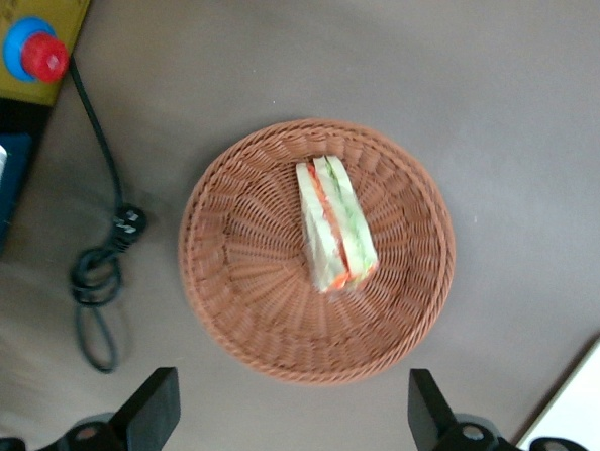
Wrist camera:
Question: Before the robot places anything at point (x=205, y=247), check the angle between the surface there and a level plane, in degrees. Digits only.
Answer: 55

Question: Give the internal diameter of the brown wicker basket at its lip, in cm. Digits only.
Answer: 27

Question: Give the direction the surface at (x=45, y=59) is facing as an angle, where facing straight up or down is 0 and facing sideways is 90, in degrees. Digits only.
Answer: 85

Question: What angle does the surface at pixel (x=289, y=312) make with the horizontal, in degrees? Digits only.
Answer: 4

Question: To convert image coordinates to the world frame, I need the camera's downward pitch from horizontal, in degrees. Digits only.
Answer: 79

